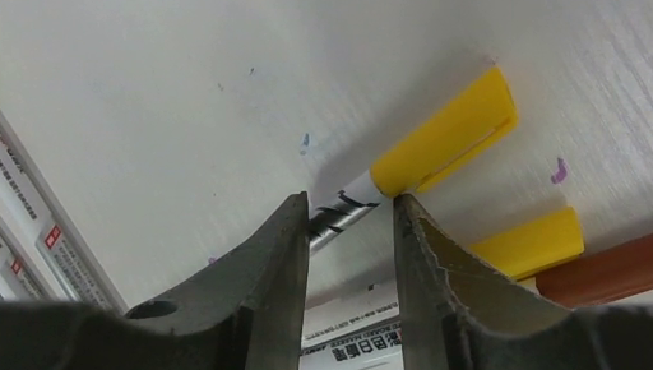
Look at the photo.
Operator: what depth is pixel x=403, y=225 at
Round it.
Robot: About 5 in
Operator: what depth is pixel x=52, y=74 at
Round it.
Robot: About 7 in
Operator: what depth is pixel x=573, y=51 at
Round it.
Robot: About 5 in
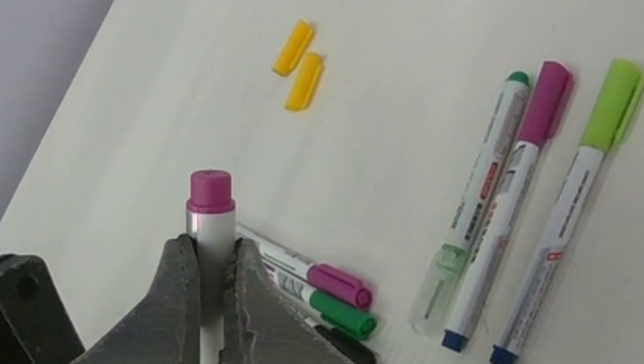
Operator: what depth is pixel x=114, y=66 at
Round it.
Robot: About 27 in
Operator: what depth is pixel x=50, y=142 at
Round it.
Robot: About 29 in
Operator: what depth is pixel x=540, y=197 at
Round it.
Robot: About 12 in
